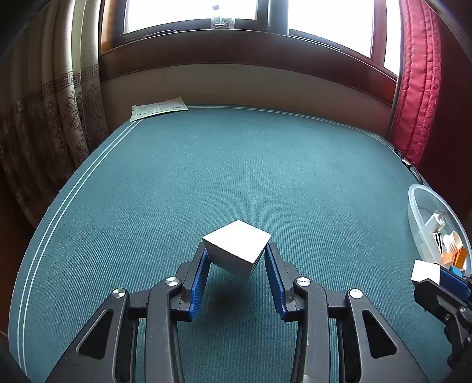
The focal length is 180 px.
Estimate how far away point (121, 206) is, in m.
0.172
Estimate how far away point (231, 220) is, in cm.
17.2
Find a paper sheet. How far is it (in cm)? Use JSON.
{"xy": [140, 112], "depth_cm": 37.8}
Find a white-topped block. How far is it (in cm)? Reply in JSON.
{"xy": [235, 247], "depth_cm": 9.1}
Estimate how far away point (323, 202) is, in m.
0.198
